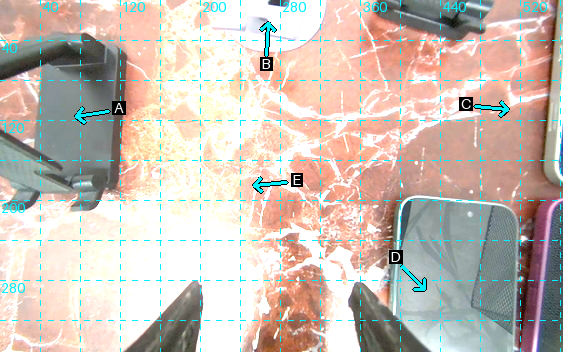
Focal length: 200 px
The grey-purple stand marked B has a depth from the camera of 13.4 cm.
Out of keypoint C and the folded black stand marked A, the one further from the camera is the folded black stand marked A.
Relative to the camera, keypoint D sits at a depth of 13.1 cm.
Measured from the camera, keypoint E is 15.3 cm away.
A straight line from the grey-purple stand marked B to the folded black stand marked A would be 17.0 cm long.
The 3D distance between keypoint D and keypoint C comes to 13.2 cm.
